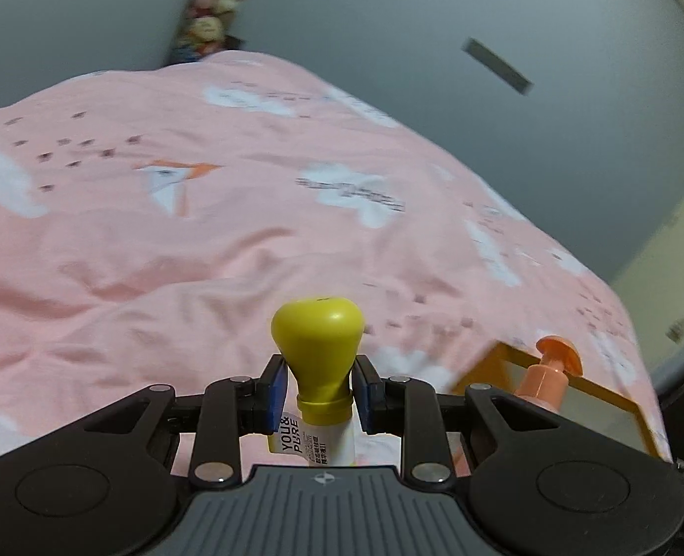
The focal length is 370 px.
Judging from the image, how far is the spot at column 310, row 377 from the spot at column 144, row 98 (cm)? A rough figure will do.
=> Looks like 56 cm.
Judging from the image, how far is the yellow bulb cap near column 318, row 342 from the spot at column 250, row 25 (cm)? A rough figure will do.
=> Looks like 220 cm.
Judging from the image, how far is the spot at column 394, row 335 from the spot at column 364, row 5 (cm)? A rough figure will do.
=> Looks like 193 cm.
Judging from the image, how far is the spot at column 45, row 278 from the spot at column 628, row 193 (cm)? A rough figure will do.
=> Looks like 280 cm.
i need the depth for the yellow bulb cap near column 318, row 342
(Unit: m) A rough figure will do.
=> Around 0.13 m.
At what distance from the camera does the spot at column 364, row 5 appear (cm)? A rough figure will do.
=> I'd estimate 158 cm.
